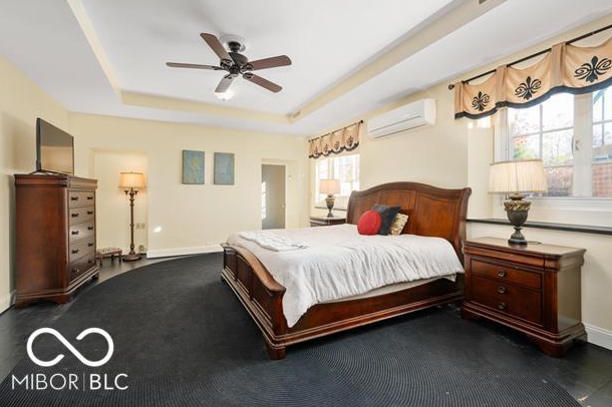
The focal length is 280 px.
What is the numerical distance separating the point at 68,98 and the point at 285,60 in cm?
338

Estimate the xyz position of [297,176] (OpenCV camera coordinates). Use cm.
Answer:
(-20, -61, 650)

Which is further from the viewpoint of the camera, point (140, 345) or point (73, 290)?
point (73, 290)

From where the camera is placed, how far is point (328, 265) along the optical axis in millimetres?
2157

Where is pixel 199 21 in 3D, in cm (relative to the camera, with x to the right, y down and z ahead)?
(-95, -162, 253)

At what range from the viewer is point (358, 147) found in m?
4.89

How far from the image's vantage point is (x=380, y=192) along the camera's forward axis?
4074mm

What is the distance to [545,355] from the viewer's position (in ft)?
6.65

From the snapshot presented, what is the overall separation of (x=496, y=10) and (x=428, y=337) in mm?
2518

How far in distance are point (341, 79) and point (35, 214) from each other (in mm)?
3823

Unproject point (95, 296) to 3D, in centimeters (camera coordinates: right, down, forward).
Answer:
(-232, 103, 312)

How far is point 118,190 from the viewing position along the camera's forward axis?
5182mm

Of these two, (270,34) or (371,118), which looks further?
(371,118)

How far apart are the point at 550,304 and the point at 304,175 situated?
16.2 feet

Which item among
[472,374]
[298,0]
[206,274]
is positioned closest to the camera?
[472,374]

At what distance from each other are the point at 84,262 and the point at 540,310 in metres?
4.60

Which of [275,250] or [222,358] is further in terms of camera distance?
[275,250]

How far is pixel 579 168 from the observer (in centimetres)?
245

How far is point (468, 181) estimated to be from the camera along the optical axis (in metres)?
3.12

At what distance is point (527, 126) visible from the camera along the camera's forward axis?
287cm

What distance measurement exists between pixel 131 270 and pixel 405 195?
13.3 ft

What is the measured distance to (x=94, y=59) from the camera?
2816 millimetres

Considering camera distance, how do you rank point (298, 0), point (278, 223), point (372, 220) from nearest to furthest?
1. point (298, 0)
2. point (372, 220)
3. point (278, 223)
